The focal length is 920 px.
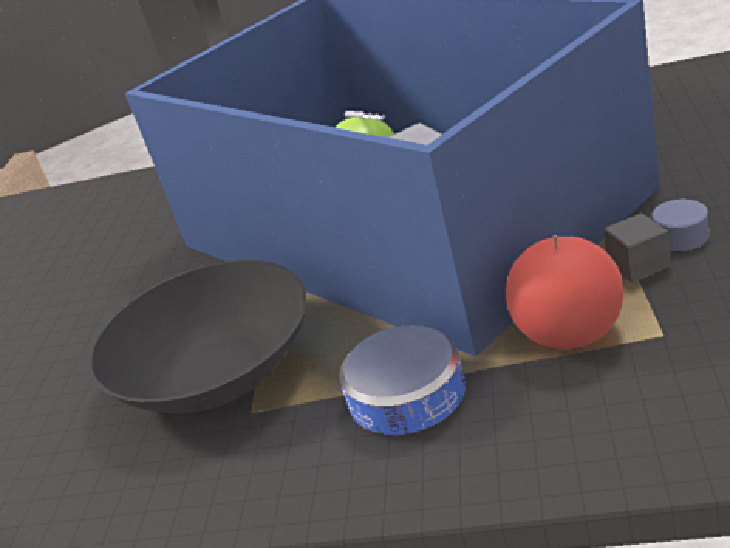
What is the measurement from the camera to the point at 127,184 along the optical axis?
3.643 ft

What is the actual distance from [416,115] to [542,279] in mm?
394

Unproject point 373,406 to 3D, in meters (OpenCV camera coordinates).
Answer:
(0.006, 0.088, 0.616)

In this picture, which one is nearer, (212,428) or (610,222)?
(212,428)

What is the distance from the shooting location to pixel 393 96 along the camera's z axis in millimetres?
983

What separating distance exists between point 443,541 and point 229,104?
527 mm

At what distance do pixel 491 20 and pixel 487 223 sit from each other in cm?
26.5

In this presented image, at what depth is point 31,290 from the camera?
3.092 feet

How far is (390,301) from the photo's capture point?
72.1 centimetres

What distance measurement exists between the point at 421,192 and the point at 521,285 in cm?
9.5

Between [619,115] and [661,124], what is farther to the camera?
[661,124]

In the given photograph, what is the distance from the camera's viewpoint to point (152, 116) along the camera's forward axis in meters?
0.835

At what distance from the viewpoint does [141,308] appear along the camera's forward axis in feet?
2.548

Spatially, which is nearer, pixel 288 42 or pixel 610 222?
pixel 610 222

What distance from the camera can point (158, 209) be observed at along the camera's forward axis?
40.54 inches

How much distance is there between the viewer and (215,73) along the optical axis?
90.4 cm

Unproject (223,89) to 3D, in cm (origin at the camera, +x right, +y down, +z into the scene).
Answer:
(-14.1, -18.4, 91.4)
